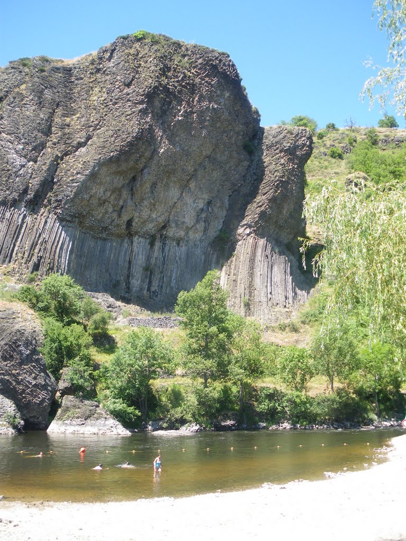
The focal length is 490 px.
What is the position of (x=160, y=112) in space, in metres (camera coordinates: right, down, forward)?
(-4.72, -17.78, 55.22)

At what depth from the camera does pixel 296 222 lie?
204 ft

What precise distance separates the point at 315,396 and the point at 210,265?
2585cm

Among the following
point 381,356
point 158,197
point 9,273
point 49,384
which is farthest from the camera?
point 158,197

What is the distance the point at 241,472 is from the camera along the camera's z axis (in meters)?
20.4

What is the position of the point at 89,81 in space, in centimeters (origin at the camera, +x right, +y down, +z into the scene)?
(-1307, -2178, 5669)

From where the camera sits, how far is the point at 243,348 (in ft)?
124

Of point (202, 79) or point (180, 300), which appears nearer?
point (180, 300)

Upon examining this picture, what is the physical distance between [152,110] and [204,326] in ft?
95.7

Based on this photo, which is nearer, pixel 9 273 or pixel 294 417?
pixel 294 417

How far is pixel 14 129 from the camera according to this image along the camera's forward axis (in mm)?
51719

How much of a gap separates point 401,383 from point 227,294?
1631cm

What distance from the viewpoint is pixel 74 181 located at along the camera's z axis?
168 ft

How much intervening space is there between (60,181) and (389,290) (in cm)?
4430

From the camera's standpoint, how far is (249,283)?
190 ft

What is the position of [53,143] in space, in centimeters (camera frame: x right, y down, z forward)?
(-1613, -1368, 5294)

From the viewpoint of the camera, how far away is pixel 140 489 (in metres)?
17.5

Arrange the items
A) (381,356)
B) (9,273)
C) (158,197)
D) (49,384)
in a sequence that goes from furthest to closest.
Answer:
(158,197) → (9,273) → (381,356) → (49,384)

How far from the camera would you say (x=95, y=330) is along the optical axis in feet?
144

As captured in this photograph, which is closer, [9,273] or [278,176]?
[9,273]

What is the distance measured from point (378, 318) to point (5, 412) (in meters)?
24.7

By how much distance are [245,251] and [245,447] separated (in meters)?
34.7

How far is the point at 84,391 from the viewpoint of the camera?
3375 cm
